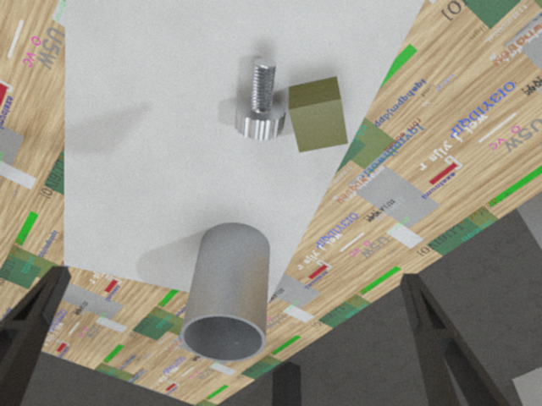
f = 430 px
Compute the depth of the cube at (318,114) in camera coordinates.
Approx. 0.307 metres.
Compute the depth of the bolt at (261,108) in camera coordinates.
Approx. 0.318 metres.
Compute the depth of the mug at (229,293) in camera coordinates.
Approx. 0.361 metres.
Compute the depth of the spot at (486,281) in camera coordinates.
Approx. 1.481 metres.
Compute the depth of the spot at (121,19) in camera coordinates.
Approx. 0.305 metres.
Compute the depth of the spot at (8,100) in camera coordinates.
Approx. 0.351 metres.
